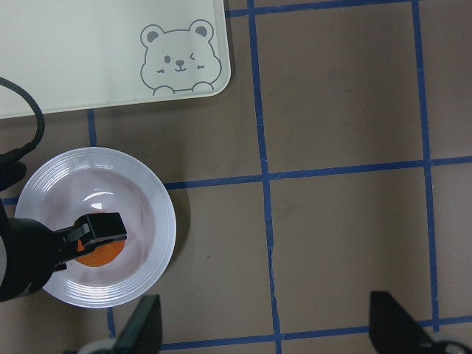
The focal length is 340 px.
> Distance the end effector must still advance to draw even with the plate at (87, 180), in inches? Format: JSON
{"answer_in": 12.7}
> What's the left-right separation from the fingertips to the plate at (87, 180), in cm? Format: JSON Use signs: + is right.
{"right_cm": -22.3}
